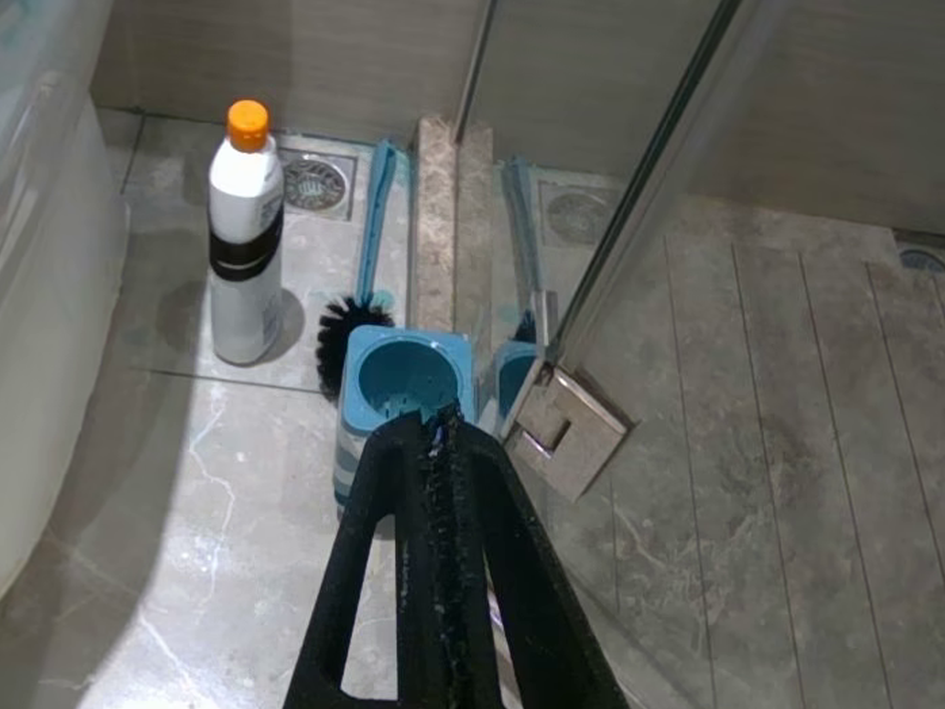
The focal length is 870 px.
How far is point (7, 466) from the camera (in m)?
0.670
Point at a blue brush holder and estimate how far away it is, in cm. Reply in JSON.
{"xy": [410, 367], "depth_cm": 72.1}
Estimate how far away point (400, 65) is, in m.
0.925
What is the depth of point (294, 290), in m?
0.910
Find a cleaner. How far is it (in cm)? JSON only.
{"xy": [248, 164], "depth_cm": 68.9}
